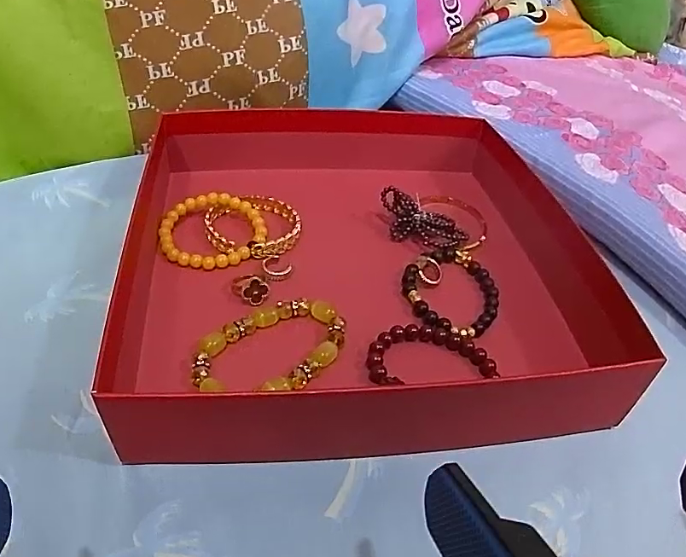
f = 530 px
Looking at this photo, what's the depth of the dark beaded bow located at (x=417, y=219)?
A: 0.182 m
B: 0.324 m
B
Is point (x=310, y=226) or point (x=345, y=410) the nearer one?
A: point (x=345, y=410)
B: point (x=310, y=226)
A
Give the depth of the shallow square red cardboard box located at (x=369, y=426) relative to the camera.
A: 0.092 m
B: 0.407 m
C: 0.193 m
C
Looking at this photo, what's the depth of point (x=298, y=181)?
A: 0.369 m
B: 0.699 m
A
Which is at a greater distance from the camera, point (x=516, y=238) or point (x=208, y=356)?
A: point (x=516, y=238)
B: point (x=208, y=356)
A
Looking at this photo, what's the depth of point (x=478, y=157)?
A: 0.395 m
B: 0.196 m
A
